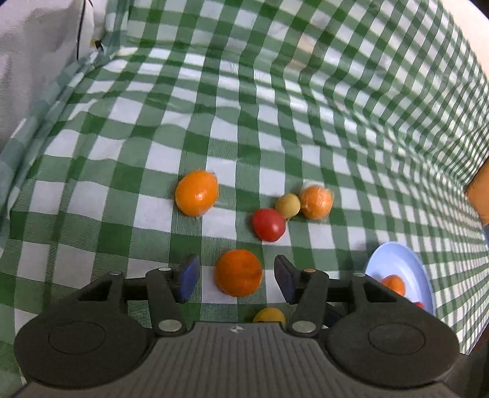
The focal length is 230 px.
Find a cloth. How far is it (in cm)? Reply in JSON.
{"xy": [367, 101], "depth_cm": 43.5}
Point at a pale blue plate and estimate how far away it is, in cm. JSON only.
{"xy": [391, 259], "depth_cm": 26.2}
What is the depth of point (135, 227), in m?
0.178
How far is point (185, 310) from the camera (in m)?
0.163
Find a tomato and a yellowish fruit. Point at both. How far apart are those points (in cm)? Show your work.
Tomato: at (269, 223), depth ≈ 21.2 cm
Yellowish fruit: at (287, 205), depth ≈ 23.5 cm
Offset in the image plane ≈ 2.8 cm
Depth offset = 23.5 − 21.2 = 2.3 cm
Straight-line distance = √(offset in the image plane² + depth offset²) = √(2.8² + 2.3²) = 3.6 cm
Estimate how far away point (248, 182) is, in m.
0.248
